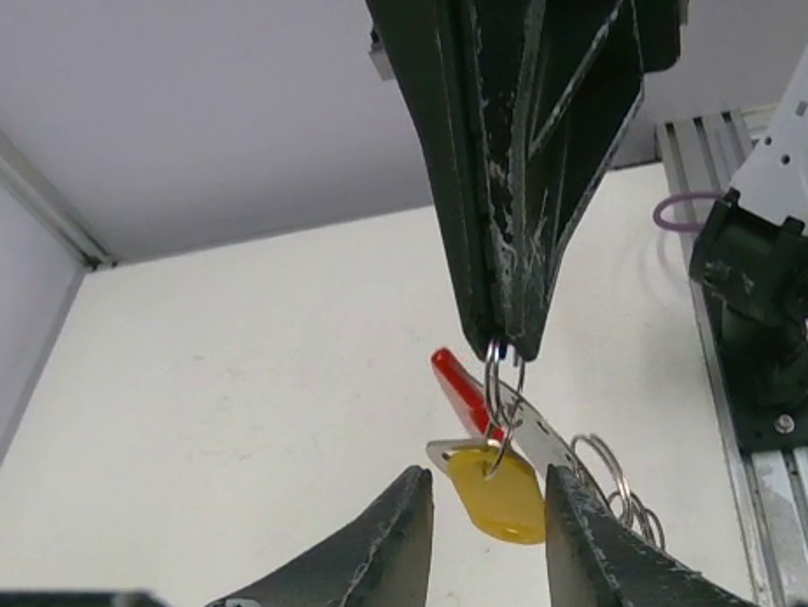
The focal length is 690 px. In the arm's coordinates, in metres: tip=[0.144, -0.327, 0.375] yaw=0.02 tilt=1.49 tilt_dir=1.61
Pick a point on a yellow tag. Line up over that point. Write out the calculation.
Yellow tag: pixel (502, 504)
Going straight down, the gripper lands at: (520, 536)
Error right in the picture ≈ -0.004 m
Error up in the picture ≈ 0.006 m
Picture right, in the arm's axes = (cos(yaw), sin(yaw)) = (cos(0.02), sin(0.02)) = (1.000, 0.020)
Picture up, in the arm's axes = (-sin(yaw), cos(yaw)) = (-0.020, 1.000)
Move = error right * picture right + error up * picture up = -0.004 * (1.000, 0.020) + 0.006 * (-0.020, 1.000) = (-0.004, 0.006) m
Target = tip + move = (0.144, -0.327) + (-0.004, 0.006) = (0.140, -0.321) m
Distance to move = sqrt((-0.004)^2 + 0.006^2) = 0.007 m
Lined up already (within 0.02 m)? 0.007 < 0.02, so yes
